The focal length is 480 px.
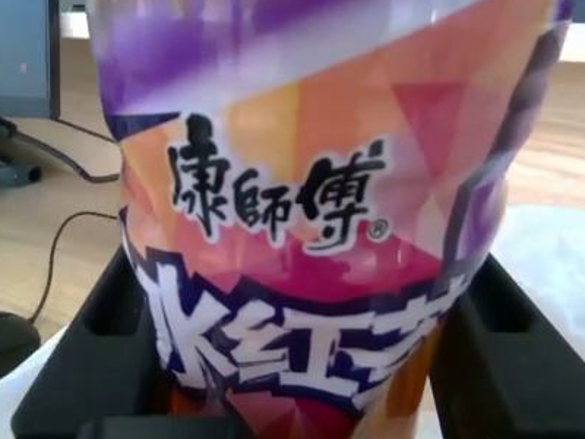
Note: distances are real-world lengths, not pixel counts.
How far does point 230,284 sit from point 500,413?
0.144 ft

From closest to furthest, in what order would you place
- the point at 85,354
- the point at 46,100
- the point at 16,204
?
the point at 85,354 → the point at 46,100 → the point at 16,204

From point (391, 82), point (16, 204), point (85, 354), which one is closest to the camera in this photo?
point (391, 82)

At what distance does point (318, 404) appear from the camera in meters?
0.08

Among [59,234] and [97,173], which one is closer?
[59,234]

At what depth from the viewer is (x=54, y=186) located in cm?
50.5

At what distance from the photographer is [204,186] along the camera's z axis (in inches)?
2.32

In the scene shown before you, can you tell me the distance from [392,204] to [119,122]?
0.121ft

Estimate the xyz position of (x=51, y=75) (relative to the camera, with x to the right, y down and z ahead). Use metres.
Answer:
(-0.186, -0.111, 0.351)

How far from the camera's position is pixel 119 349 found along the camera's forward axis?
76 millimetres

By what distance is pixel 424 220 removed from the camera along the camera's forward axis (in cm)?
6.3

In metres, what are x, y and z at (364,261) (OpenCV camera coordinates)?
(0.009, 0.006, 0.064)

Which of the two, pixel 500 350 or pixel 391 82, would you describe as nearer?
pixel 391 82

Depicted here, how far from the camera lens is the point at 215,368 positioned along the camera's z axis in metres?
0.07

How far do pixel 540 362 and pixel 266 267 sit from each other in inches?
1.88

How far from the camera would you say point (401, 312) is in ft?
0.23

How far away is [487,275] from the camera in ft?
0.32

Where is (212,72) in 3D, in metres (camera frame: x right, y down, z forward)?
(-0.009, -0.016, 0.052)

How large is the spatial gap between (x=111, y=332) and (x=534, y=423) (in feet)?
0.22

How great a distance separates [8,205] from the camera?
454 mm

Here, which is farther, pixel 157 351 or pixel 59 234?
pixel 59 234

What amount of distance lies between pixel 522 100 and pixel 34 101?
37.7 cm
